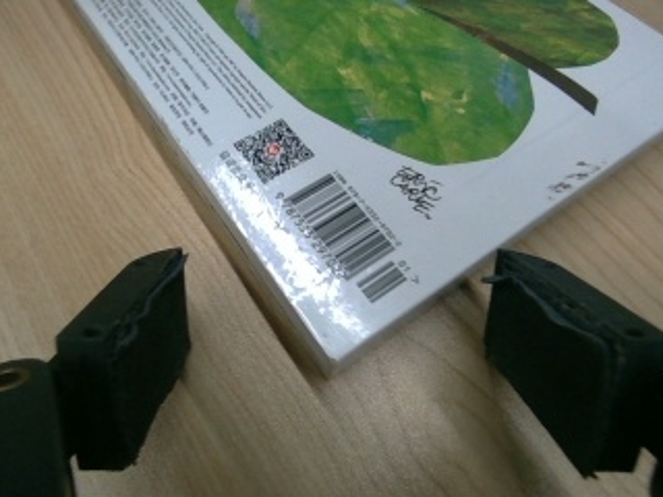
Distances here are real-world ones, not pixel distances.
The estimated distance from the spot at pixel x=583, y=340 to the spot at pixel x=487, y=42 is 0.10 metres.
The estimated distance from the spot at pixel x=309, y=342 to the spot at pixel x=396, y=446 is 0.03 metres.
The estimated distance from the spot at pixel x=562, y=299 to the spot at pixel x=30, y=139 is 0.14 metres.
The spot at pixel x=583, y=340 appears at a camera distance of 0.07 metres.
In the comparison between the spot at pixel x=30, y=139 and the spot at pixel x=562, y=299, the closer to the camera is the spot at pixel x=562, y=299.
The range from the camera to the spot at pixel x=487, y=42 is 0.13 metres.
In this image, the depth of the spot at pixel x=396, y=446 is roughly 0.10 metres.
